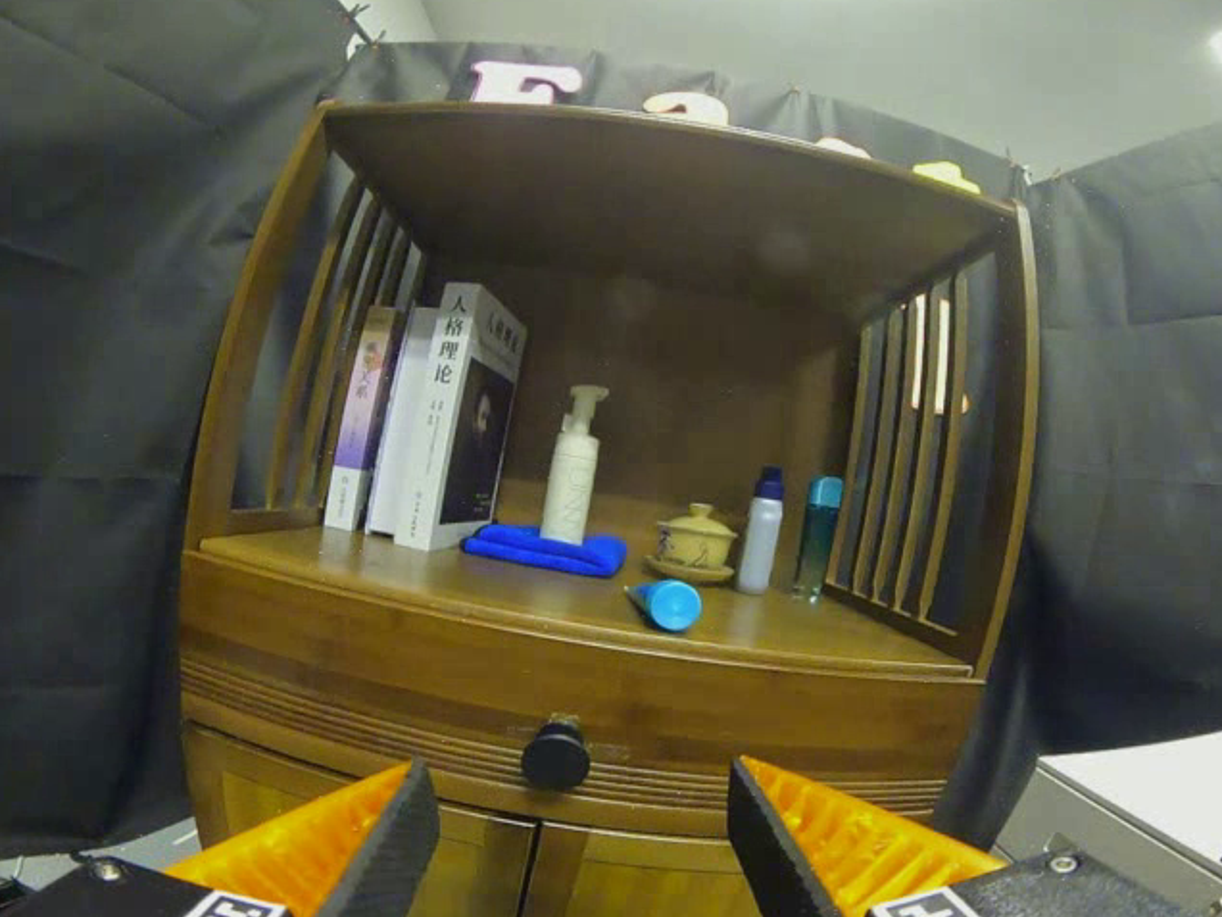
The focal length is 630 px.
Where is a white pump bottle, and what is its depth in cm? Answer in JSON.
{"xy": [577, 446], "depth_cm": 61.5}
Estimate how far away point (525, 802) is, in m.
0.347
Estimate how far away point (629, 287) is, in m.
0.721
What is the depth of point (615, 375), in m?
0.722
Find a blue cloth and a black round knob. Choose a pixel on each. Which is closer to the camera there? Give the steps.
Blue cloth: at (510, 543), depth ≈ 56.8 cm
Black round knob: at (552, 754), depth ≈ 30.6 cm
Comparison: 30.6 < 56.8
Answer: black round knob
